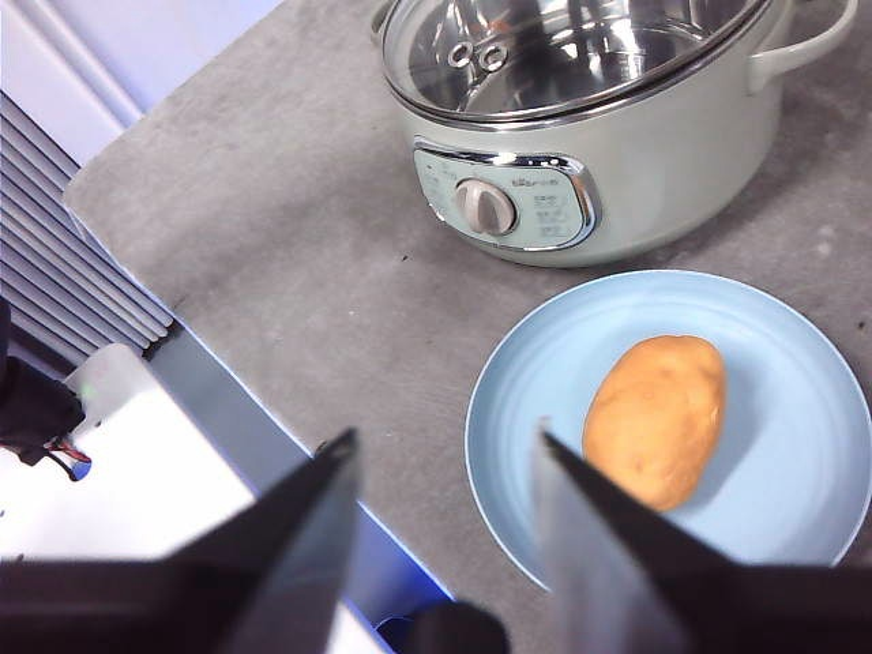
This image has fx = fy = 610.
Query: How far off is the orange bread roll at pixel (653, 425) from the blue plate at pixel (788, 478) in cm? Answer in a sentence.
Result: A straight line from the blue plate at pixel (788, 478) to the orange bread roll at pixel (653, 425) would be 8.2 centimeters long.
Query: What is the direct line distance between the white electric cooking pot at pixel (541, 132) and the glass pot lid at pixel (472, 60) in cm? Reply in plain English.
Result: Straight-line distance, the white electric cooking pot at pixel (541, 132) to the glass pot lid at pixel (472, 60): 16.3 centimeters.
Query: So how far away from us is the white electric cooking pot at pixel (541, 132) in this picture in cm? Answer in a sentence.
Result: The camera sees the white electric cooking pot at pixel (541, 132) at a depth of 31.4 centimeters.
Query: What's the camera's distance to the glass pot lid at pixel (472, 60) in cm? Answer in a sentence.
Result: The distance between the lens and the glass pot lid at pixel (472, 60) is 44.5 centimeters.
